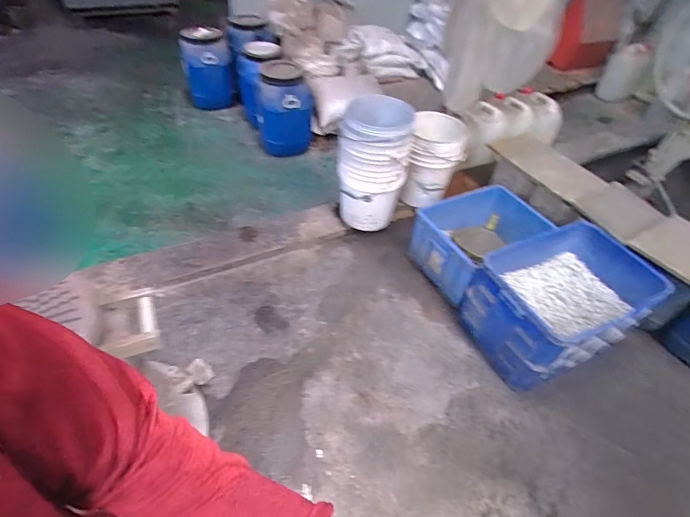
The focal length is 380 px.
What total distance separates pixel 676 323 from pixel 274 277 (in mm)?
1801

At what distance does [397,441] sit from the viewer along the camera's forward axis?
1.311 m

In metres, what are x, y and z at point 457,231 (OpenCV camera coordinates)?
(0.583, -0.138, 1.957)

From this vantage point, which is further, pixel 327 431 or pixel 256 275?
pixel 256 275

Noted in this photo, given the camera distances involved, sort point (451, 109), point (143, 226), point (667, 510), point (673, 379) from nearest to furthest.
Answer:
point (667, 510) → point (673, 379) → point (143, 226) → point (451, 109)

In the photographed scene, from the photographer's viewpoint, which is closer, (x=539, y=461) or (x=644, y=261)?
(x=539, y=461)

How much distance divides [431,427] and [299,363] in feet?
1.790

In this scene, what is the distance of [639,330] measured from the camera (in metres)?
1.713

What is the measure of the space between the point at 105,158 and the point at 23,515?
9.053 feet

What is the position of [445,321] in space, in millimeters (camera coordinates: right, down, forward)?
(455, 286, 1709)

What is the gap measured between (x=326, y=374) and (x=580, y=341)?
90.8 cm

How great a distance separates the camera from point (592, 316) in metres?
1.626

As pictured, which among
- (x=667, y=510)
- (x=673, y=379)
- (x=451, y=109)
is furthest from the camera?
(x=451, y=109)

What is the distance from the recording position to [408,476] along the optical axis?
48.53 inches

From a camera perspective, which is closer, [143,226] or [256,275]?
[256,275]

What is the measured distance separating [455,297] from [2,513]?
1.658 metres

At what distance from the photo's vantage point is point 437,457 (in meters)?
1.290

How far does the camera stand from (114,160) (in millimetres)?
2434

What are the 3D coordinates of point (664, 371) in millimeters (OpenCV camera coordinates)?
(1351, 476, 1597)

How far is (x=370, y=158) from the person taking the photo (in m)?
1.690

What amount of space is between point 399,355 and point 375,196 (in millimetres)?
729

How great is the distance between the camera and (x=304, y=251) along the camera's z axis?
1.884 metres

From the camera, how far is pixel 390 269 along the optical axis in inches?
74.50
